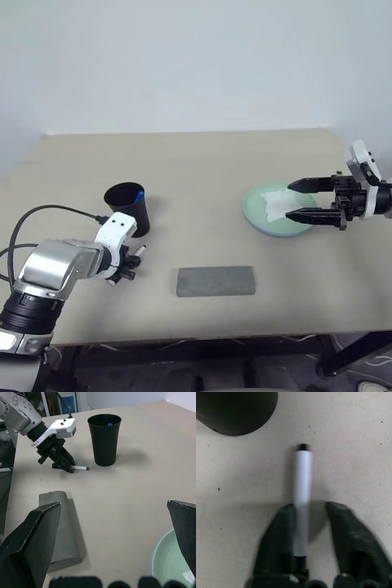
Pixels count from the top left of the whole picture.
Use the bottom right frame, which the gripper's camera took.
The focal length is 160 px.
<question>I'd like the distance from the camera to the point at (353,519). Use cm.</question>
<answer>8</answer>
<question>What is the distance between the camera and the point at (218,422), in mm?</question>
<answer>100</answer>
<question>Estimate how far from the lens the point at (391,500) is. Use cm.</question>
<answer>11</answer>
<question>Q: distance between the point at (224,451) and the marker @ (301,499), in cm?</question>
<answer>7</answer>
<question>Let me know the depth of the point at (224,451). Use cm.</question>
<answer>12</answer>
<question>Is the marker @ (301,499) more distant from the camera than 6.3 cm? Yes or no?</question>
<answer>Yes.</answer>
